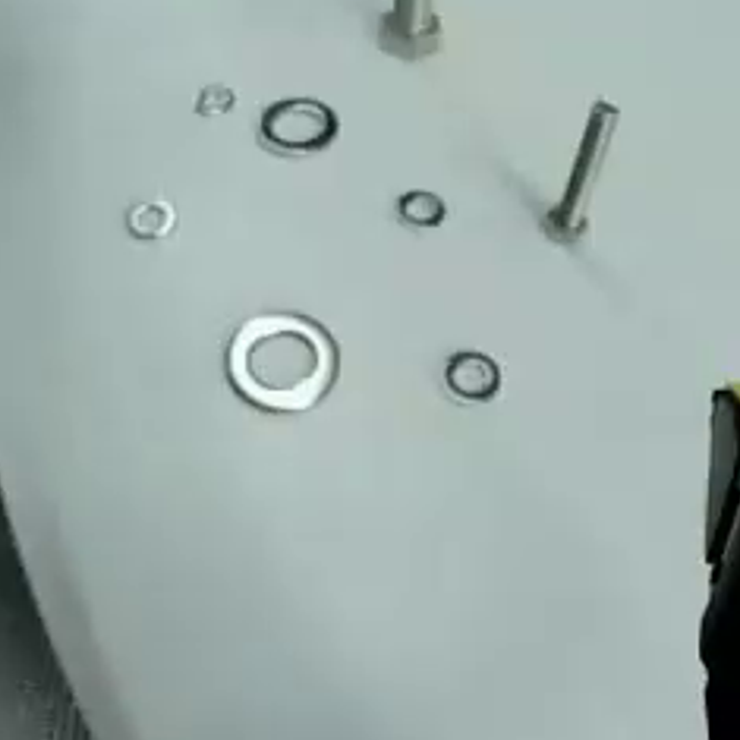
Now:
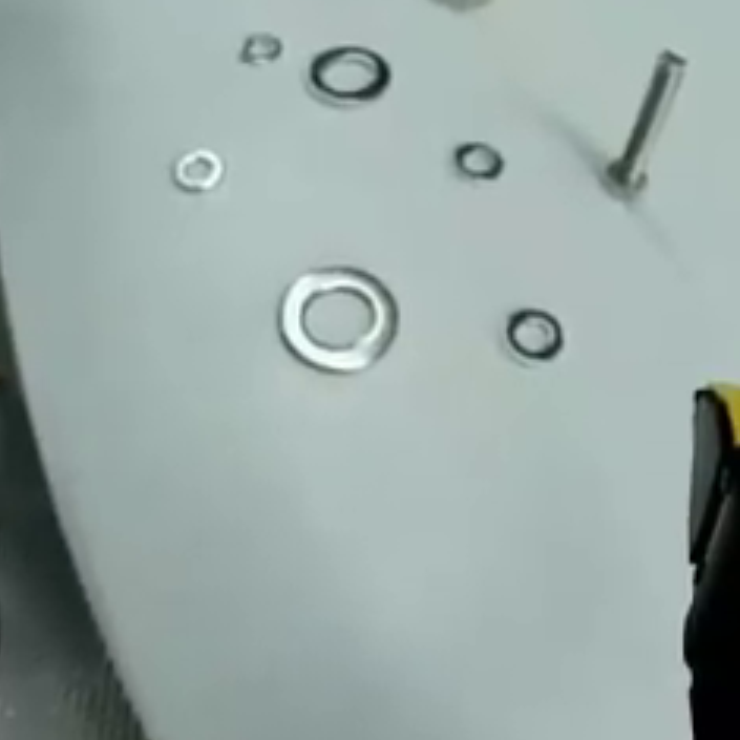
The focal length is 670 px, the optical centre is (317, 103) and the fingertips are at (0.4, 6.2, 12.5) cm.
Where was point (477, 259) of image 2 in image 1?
[418, 304]
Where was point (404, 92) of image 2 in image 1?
[351, 142]
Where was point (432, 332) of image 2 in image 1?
[373, 373]
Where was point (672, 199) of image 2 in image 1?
[617, 238]
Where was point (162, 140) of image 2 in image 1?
[117, 188]
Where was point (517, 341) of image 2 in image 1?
[455, 382]
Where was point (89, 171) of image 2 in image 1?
[49, 218]
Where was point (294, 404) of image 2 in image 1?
[242, 443]
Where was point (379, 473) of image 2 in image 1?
[320, 508]
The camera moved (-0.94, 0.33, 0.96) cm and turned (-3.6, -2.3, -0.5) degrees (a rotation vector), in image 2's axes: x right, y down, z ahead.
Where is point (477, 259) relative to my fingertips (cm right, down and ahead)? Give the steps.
Match in image 1: (418, 304)
Lens distortion: small
Without the rotation = (418, 304) rotated by (3.6, 2.3, 0.5) degrees = (442, 261)
Parallax in x = 442 - 477 = -35 px
Pixels from centre = 442 - 317 = 125 px
Depth = (focal length * move right - pixels from centre * move ahead) / parallax = (670 * (-0.94) - 125 * 0.96) / (-35) = (-629.8 - 120) / (-35) = -749.8 / (-35) = 21.4 cm
Right of the camera ~ 5.3 cm
Down from the camera ~ 5.2 cm
Offset = (right, down, depth) - fingertips = (5.3, 5.2, 21.4) - (0.4, 6.2, 12.5) = (4.9, -1.0, 8.9) cm
Between the fingers? no
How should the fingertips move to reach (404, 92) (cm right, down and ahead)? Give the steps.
Match in image 1: (351, 142)
Lens distortion: small
Without the rotation = (351, 142) rotated by (3.6, 2.3, 0.5) degrees = (378, 100)
Parallax in x = 378 - 404 = -26 px
Pixels from centre = 378 - 317 = 61 px
Depth = (focal length * move right - pixels from centre * move ahead) / parallax = (670 * (-0.94) - 61 * 0.96) / (-26) = (-629.8 - 58.56) / (-26) = -688.36 / (-26) = 26.5 cm
Right of the camera = (x - centre x) * depth / focal length = (404 - 317) * 26.5 / 670 = 3.4 cm
Down from the camera = (y - centre y) * depth / focal length = (92 - 103) * 26.5 / 670 = -0.4 cm
Offset = (right, down, depth) - fingertips = (3.4, -0.4, 26.5) - (0.4, 6.2, 12.5) = (3.0, -6.6, 14.0) cm
Between the fingers? no
